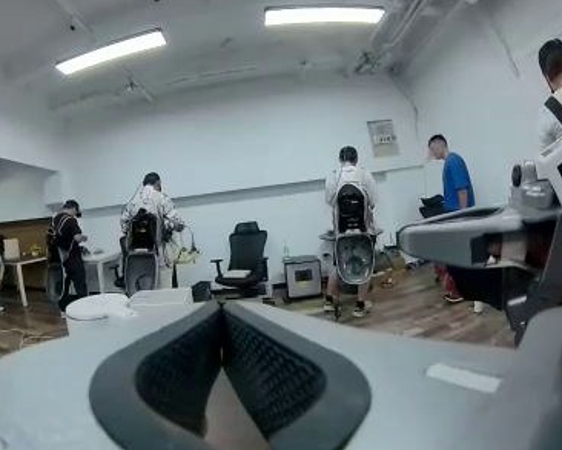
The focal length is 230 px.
- How far is the white kettle at (102, 311) to the spot at (8, 240)? Answer in a sentence.
- The estimated distance from the spot at (8, 240) to the white kettle at (102, 311) is 14.2 ft.
- Which is closer: the spot at (208, 77), the white kettle at (102, 311)? Answer in a sentence.
- Looking at the spot at (208, 77) and the white kettle at (102, 311), what sits nearer the lens is the white kettle at (102, 311).
- which is nearer, the spot at (200, 72) or the spot at (363, 223)
Answer in a sentence.
- Between the spot at (363, 223) and the spot at (200, 72), the nearer to the camera turns out to be the spot at (363, 223).
